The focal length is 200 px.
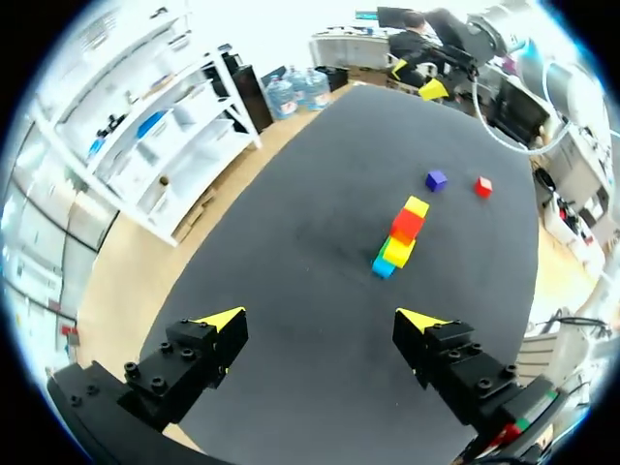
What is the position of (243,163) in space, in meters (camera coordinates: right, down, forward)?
(-0.636, -0.619, 1.556)

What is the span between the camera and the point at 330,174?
41.7cm

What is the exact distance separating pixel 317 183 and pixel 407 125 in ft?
1.05

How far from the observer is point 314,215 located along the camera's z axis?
14.91 inches

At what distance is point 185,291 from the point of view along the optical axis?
34.8 centimetres

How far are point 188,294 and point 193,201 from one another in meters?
1.20

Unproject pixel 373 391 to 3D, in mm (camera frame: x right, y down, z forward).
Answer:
(80, 230, 230)

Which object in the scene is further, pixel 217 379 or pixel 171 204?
pixel 171 204

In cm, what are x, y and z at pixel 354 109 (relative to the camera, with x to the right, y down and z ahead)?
(10.5, -38.5, 52.7)

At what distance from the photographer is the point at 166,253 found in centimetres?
129.9

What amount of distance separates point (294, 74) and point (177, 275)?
6.596 feet

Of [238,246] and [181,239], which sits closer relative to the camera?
[238,246]

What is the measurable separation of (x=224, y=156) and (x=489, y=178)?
1613mm

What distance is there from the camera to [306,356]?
0.27m

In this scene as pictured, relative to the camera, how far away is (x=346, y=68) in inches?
91.75

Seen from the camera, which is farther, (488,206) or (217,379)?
(488,206)

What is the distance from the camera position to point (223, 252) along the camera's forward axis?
0.37 m

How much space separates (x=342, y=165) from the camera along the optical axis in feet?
1.40

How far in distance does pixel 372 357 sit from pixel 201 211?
153.3 cm

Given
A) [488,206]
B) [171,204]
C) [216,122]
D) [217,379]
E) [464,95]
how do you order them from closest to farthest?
[217,379], [488,206], [171,204], [216,122], [464,95]

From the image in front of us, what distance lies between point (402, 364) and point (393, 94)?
0.78 metres

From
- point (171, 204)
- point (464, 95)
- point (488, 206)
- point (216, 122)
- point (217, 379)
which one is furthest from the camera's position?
point (464, 95)

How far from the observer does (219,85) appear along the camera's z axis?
1.10 meters
